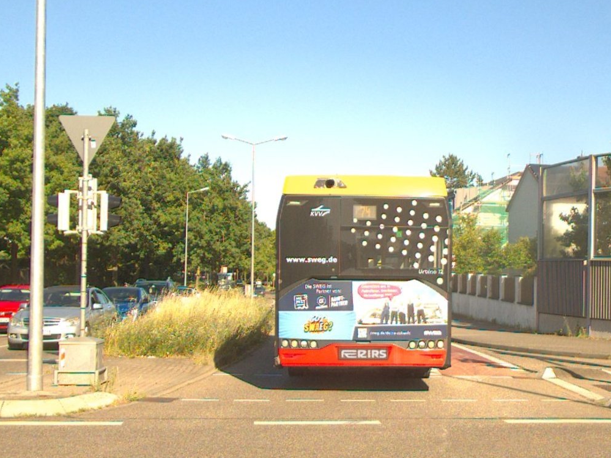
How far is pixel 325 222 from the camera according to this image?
13.7 metres

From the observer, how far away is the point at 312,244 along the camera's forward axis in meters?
13.8

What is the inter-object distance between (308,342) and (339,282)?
35.4 inches

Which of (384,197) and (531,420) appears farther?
(384,197)

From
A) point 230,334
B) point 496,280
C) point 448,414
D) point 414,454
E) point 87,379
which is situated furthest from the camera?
point 496,280

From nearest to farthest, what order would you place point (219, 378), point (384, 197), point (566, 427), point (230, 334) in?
point (566, 427) < point (384, 197) < point (219, 378) < point (230, 334)

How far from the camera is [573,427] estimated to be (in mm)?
10924

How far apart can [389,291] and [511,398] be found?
2.48 metres

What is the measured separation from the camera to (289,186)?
45.6 feet

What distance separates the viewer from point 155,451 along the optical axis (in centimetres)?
945

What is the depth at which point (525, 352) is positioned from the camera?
88.8ft

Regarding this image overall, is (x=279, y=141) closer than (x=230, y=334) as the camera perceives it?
No

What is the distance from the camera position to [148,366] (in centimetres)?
1866

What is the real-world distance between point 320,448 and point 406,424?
196 centimetres

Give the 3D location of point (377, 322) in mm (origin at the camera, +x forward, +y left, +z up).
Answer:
(13625, -991, -1235)

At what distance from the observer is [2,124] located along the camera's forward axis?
2137 inches

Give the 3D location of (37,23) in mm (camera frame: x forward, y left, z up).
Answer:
(12585, 3314, 2420)

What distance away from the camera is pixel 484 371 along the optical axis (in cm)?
1957

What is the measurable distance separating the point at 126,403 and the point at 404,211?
4.46 m

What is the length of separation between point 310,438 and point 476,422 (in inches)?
88.5

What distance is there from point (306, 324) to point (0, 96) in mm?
56651

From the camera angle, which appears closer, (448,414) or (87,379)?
(448,414)

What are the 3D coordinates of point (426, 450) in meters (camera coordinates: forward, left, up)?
(9.39, -1.16, -2.03)
